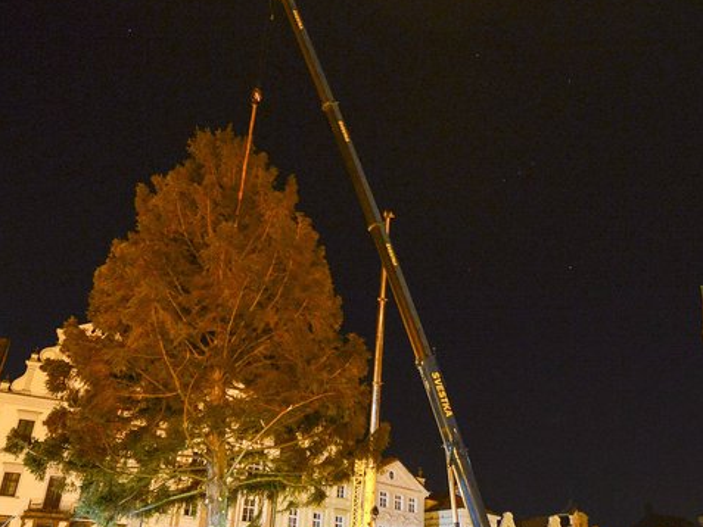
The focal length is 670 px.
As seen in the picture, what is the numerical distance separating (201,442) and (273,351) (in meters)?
3.60

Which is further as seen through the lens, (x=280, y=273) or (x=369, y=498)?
(x=369, y=498)

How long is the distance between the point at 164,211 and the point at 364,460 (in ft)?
35.2

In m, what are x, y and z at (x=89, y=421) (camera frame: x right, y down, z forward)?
(-7.60, 4.76, 20.65)

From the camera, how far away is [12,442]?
2166 cm

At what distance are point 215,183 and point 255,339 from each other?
18.6 ft

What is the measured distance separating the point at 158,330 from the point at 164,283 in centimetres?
165

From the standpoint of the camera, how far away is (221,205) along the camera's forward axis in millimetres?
23611

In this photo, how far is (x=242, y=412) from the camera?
21.5 m

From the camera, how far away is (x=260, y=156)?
2566 centimetres

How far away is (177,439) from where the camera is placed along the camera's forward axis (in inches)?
839

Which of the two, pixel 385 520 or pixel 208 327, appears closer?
pixel 208 327

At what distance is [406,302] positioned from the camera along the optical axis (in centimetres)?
2696

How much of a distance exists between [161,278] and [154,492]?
24.8ft

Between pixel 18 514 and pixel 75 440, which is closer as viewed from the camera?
pixel 75 440

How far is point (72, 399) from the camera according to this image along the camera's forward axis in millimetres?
21400

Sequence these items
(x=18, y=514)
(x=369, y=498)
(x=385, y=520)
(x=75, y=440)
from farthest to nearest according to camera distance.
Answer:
(x=385, y=520) → (x=18, y=514) → (x=369, y=498) → (x=75, y=440)

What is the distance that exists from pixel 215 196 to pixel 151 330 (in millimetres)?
5258

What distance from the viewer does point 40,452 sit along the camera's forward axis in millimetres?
21035

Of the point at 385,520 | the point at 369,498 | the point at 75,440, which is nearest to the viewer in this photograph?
the point at 75,440

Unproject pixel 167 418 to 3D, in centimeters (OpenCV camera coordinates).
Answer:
(-574, 502, 2196)

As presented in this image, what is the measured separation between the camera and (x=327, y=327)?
22.9m

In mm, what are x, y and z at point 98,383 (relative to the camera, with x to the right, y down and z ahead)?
(-7274, 3598, 20525)
